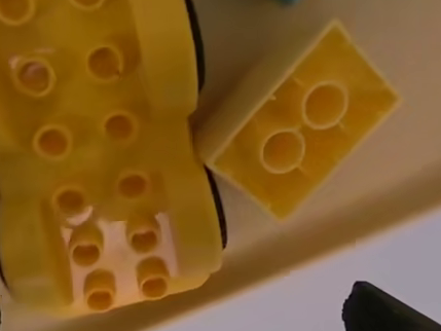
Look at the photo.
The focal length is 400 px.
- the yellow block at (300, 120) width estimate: 0.047 m
